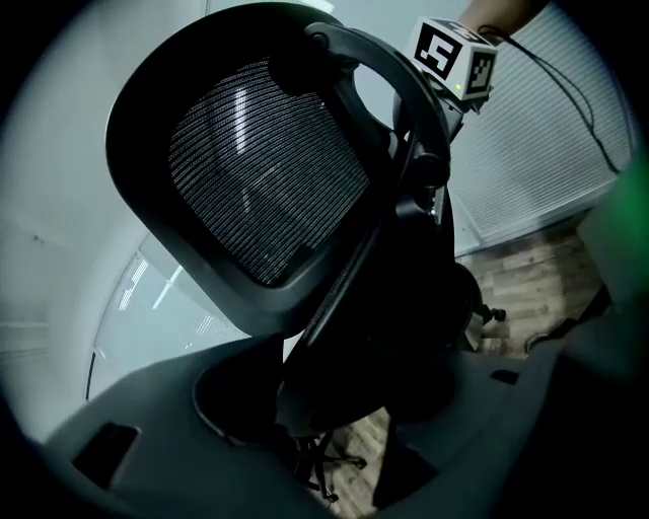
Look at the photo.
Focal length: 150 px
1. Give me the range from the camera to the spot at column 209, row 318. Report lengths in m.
Estimated at 1.142 m.
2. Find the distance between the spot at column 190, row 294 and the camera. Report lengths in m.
It's about 1.121 m away.
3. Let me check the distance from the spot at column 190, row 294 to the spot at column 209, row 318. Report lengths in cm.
Looks like 29.0 cm.
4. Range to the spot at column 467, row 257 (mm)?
Approximately 901 mm.
